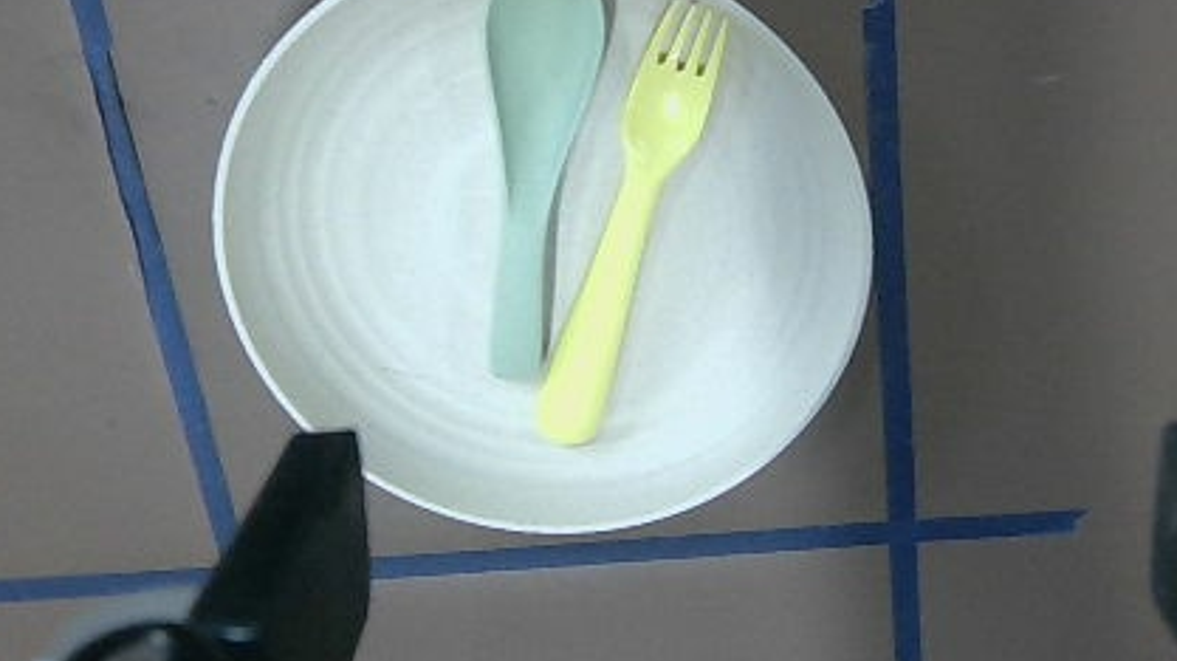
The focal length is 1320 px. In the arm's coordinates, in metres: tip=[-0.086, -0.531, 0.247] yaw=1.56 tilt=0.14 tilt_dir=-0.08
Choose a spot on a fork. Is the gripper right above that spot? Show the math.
Fork: pixel (675, 77)
Going straight down, the gripper lands at: (729, 6)
Error right in the image ≈ -0.016 m
Error up in the image ≈ -0.024 m
Image right, in the arm's axes = (cos(yaw), sin(yaw)) = (cos(1.56), sin(1.56)) = (0.011, 1.000)
Image up, in the arm's axes = (-sin(yaw), cos(yaw)) = (-1.000, 0.011)
Move = error right × image right + error up × image up = -0.016 × (0.011, 1.000) + (-0.024) × (-1.000, 0.011) = (0.024, -0.016) m
Target = tip + move = (-0.086, -0.531) + (0.024, -0.016) = (-0.062, -0.547) m
Length of the move = √(0.024² + (-0.016)²) = 0.029 m
Lined up (within 0.02 m)? 0.029 ≥ 0.02, so no
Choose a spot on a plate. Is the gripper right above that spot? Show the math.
Plate: pixel (362, 162)
Going straight down, the gripper lands at: (729, 6)
Error right in the image ≈ -0.113 m
Error up in the image ≈ -0.054 m
Image right, in the arm's axes = (cos(yaw), sin(yaw)) = (cos(1.56), sin(1.56)) = (0.011, 1.000)
Image up, in the arm's axes = (-sin(yaw), cos(yaw)) = (-1.000, 0.011)
Move = error right × image right + error up × image up = -0.113 × (0.011, 1.000) + (-0.054) × (-1.000, 0.011) = (0.053, -0.114) m
Target = tip + move = (-0.086, -0.531) + (0.053, -0.114) = (-0.033, -0.645) m
Length of the move = √(0.053² + (-0.114)²) = 0.126 m
Lined up (within 0.02 m)? 0.126 ≥ 0.02, so no
